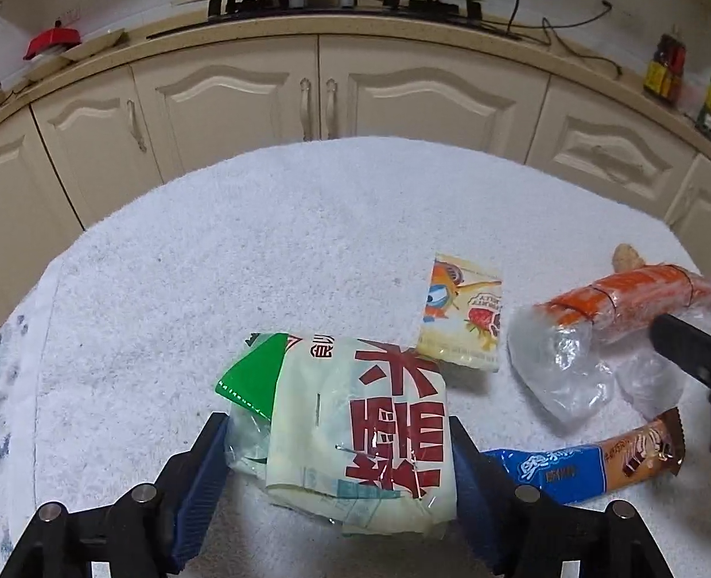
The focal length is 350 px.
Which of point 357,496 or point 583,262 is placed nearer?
point 357,496

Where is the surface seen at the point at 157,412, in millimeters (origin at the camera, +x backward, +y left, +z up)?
(-123, 78, -47)

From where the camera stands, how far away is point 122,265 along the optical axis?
183mm

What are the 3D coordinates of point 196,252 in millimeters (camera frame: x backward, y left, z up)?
(-192, 89, 23)

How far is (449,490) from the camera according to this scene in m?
0.088

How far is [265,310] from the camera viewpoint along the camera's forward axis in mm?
163

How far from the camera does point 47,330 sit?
0.477 feet

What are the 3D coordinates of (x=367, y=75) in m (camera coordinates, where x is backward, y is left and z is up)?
(-0.571, -0.026, 0.384)

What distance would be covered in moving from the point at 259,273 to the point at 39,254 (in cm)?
107.9

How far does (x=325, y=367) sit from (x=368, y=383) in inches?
0.59

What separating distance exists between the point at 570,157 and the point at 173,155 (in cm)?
85.3

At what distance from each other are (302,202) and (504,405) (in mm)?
166

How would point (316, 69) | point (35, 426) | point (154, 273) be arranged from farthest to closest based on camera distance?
point (316, 69) > point (154, 273) > point (35, 426)

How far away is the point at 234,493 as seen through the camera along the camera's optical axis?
10.4 cm

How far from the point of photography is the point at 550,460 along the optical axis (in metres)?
0.104

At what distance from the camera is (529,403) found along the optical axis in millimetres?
132

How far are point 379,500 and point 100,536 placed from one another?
7.4 cm

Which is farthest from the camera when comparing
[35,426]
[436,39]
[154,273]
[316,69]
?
[316,69]

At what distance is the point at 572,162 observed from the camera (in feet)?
1.999

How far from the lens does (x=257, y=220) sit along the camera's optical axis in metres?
0.213

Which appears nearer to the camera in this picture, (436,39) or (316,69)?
(436,39)

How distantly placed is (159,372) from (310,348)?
0.071 meters

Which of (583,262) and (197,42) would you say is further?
(197,42)
